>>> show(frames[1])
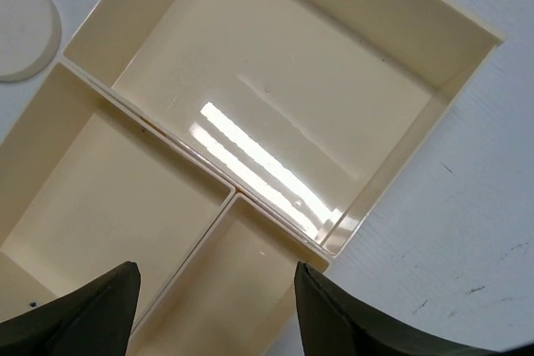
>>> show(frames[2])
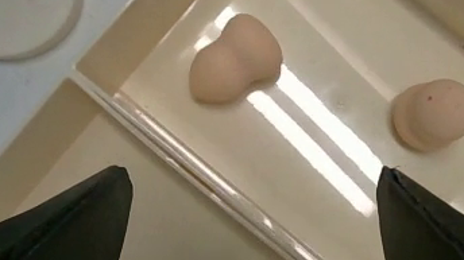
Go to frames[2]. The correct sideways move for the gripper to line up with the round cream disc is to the left.
